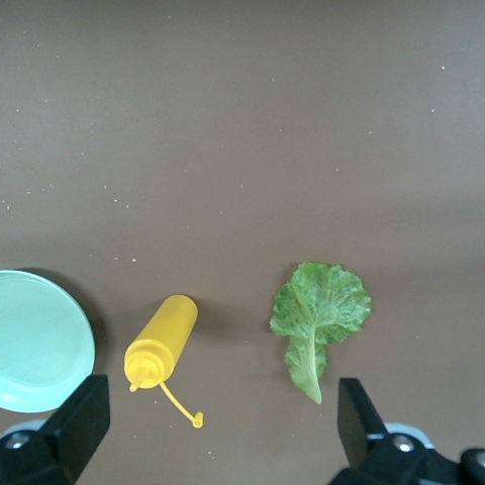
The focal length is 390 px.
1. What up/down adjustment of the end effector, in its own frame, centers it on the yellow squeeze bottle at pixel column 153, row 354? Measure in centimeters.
6.1 down
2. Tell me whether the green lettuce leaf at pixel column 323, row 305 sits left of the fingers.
No
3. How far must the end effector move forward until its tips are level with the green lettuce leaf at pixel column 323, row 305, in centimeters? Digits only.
30.5
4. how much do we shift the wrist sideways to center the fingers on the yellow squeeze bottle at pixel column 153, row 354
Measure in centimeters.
7.8 left
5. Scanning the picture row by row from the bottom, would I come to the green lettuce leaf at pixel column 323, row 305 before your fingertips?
No
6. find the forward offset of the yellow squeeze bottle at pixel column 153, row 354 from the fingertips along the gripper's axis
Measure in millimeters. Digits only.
183
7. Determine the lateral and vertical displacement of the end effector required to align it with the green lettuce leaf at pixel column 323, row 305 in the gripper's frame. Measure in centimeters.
9.9 right, 5.0 down
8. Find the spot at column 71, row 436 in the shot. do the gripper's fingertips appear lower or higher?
Higher
